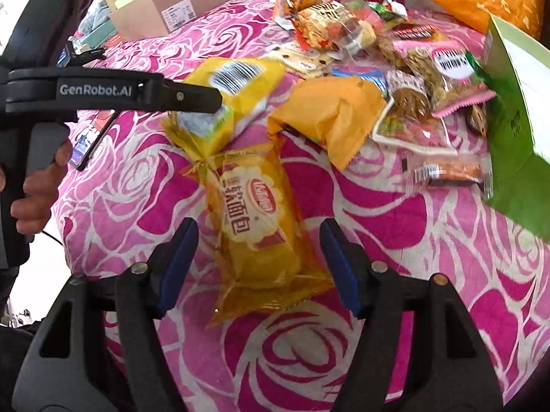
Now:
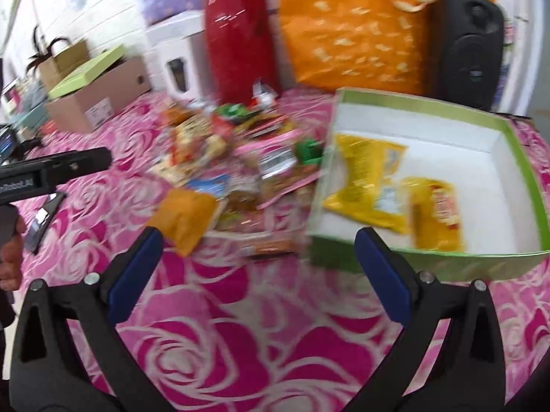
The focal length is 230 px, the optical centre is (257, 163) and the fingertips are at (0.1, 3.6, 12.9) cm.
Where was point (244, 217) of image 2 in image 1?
[413, 125]
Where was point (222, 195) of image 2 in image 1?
[386, 91]
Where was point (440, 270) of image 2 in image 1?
out of view
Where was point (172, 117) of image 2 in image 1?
[294, 1]
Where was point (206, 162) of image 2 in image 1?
[354, 51]
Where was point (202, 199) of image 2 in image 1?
[368, 88]
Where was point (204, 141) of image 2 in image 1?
[352, 25]
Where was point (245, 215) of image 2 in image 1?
[413, 123]
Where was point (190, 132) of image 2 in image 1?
[325, 16]
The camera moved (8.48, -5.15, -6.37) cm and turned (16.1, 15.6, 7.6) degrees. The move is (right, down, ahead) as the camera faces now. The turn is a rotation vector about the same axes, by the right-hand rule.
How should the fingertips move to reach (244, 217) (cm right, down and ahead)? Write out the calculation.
Same point in image 1: (413, 125)
Lens distortion: too large to triangulate
Depth by eye ≈ 22.7 cm
Right of the camera = (x - centre x) × depth / focal length = (244 - 257) × 22.7 / 230 = -1.3 cm
Down from the camera = (y - centre y) × depth / focal length = (217 - 163) × 22.7 / 230 = 5.3 cm
Offset = (right, down, depth) - fingertips = (-1.3, 5.3, 22.7) - (0.1, 3.6, 12.9) = (-1.4, 1.7, 9.8) cm
Would the fingertips close on that exact spot? no
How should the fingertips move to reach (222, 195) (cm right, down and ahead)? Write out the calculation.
Same point in image 1: (386, 91)
Lens distortion: too large to triangulate
Depth by eye ≈ 24.3 cm
Right of the camera = (x - centre x) × depth / focal length = (222 - 257) × 24.3 / 230 = -3.7 cm
Down from the camera = (y - centre y) × depth / focal length = (195 - 163) × 24.3 / 230 = 3.4 cm
Offset = (right, down, depth) - fingertips = (-3.7, 3.4, 24.3) - (0.1, 3.6, 12.9) = (-3.8, -0.2, 11.4) cm
Would the fingertips close on that exact spot? no
